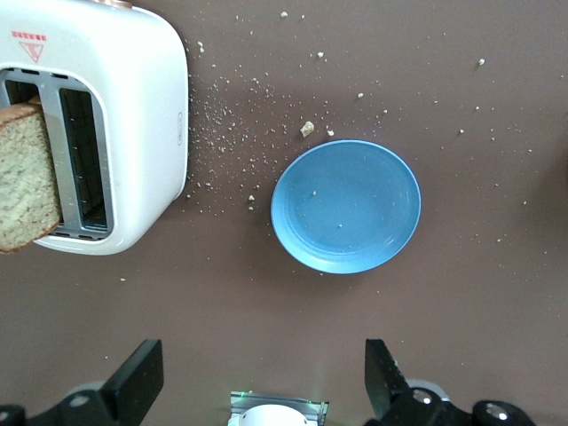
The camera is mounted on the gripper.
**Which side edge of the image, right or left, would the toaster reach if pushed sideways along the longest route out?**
right

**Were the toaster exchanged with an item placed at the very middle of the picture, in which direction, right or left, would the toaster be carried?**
right

